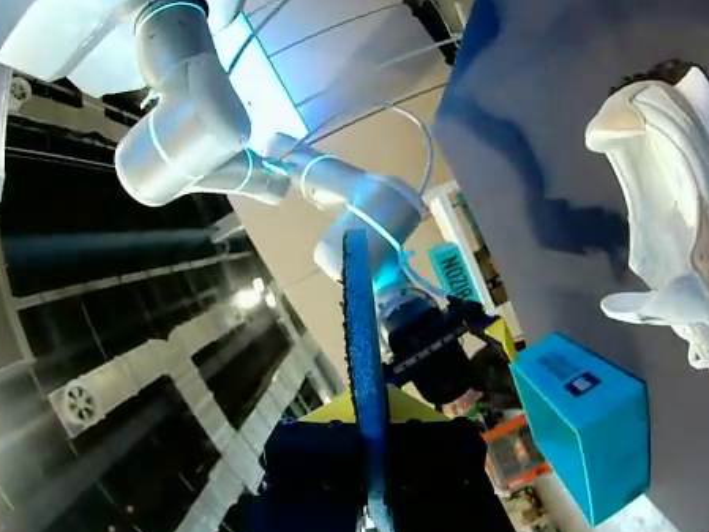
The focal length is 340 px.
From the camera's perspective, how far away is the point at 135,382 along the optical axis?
3624 mm

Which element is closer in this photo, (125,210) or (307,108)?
(307,108)

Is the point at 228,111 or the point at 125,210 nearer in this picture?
the point at 228,111

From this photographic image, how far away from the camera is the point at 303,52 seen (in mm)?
2026

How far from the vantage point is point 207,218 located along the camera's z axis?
620.6 cm

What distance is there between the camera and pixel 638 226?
18.7 centimetres

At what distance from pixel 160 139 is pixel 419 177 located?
6.455 feet

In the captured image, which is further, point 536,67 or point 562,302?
point 562,302

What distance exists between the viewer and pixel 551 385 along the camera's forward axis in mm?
514

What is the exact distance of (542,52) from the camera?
299mm

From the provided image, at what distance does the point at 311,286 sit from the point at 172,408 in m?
3.501

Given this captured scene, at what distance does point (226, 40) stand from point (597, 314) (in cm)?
198.8

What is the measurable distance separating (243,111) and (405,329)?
337mm

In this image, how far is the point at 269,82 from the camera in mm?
1636

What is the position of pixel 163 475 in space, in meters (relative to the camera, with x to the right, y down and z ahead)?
(-2.652, 2.843, 3.325)

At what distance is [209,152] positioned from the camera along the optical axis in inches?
14.13

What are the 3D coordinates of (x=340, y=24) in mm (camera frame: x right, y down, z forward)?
(-138, -1770, 1988)
